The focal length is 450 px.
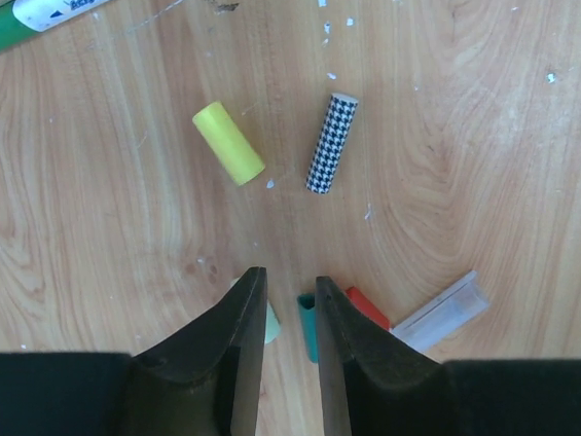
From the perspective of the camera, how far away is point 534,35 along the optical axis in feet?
0.451

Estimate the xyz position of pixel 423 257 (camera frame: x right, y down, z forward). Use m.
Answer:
(0.053, 0.016, 0.176)

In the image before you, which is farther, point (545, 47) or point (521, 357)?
point (521, 357)

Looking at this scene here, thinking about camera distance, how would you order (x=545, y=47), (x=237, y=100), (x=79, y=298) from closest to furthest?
1. (x=545, y=47)
2. (x=237, y=100)
3. (x=79, y=298)

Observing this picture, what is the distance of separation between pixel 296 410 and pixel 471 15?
0.631 ft

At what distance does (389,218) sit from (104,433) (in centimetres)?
15.0

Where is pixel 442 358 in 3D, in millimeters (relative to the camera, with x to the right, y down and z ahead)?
(67, 62, 194)

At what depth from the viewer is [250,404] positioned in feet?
0.329

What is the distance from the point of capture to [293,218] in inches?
7.13

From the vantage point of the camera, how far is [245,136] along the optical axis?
0.170 metres

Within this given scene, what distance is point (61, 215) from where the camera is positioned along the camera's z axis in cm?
20.5

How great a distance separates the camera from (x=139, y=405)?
0.039 meters

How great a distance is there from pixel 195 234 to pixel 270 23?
9.2 centimetres

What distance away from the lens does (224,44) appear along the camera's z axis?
0.518 ft

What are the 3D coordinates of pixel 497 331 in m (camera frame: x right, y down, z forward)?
(0.086, 0.047, 0.183)

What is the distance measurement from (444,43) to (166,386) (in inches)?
5.46

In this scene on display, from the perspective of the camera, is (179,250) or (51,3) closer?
(51,3)

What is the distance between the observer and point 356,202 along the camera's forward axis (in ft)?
0.566

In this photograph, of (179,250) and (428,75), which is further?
(179,250)

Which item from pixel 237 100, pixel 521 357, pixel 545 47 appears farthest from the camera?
pixel 521 357

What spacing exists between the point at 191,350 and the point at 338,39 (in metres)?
0.114

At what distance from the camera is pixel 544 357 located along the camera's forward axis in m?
0.184

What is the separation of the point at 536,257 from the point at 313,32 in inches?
4.59
